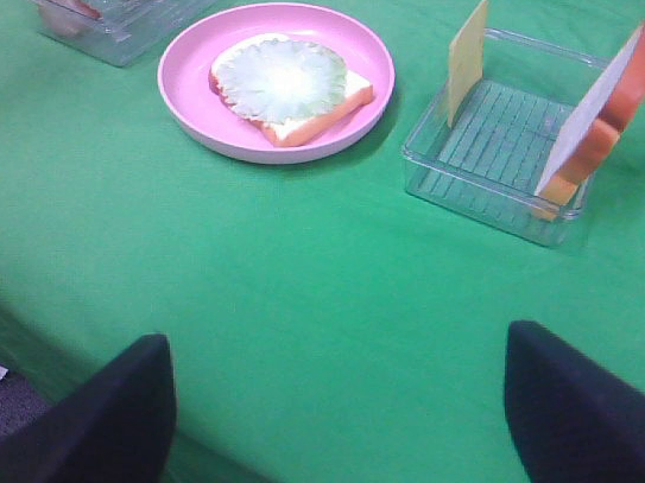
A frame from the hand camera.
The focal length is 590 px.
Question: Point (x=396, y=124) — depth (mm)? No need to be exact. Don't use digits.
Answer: five hundred seventeen millimetres

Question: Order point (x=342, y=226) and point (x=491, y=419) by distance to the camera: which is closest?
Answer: point (x=491, y=419)

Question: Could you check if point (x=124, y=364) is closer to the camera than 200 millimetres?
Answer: yep

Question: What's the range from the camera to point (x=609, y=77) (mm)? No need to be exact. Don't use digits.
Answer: four hundred five millimetres

